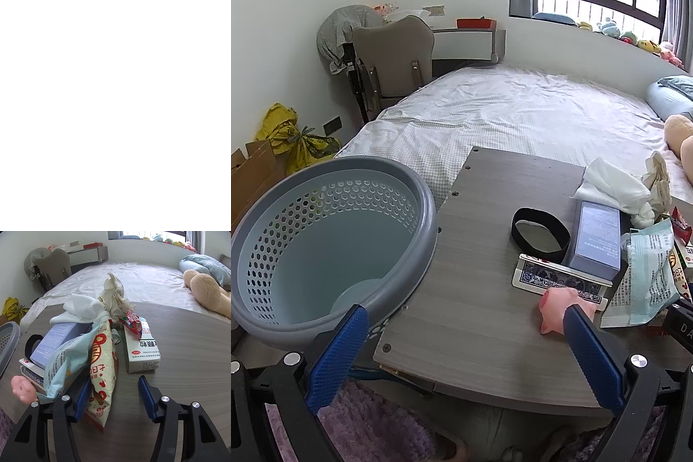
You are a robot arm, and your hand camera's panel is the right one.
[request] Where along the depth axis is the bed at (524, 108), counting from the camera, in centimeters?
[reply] 72.8
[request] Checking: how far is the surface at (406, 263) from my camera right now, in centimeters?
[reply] 18.7
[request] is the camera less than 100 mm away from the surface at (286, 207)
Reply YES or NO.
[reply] NO
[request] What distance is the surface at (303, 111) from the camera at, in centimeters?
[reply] 109.1
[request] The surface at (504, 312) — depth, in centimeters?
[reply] 18.2
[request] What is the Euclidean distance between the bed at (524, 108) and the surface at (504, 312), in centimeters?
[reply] 75.0
